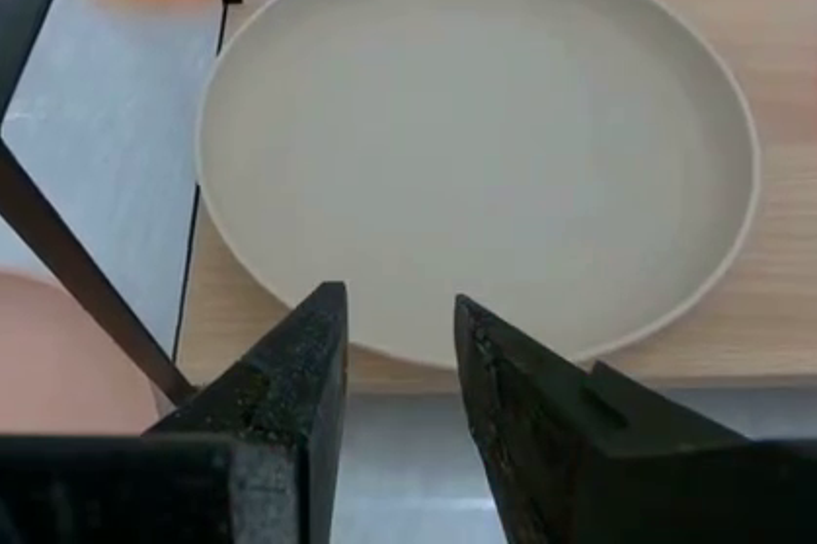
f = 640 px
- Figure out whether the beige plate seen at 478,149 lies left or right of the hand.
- right
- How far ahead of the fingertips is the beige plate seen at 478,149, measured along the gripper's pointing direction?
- 6.0 in
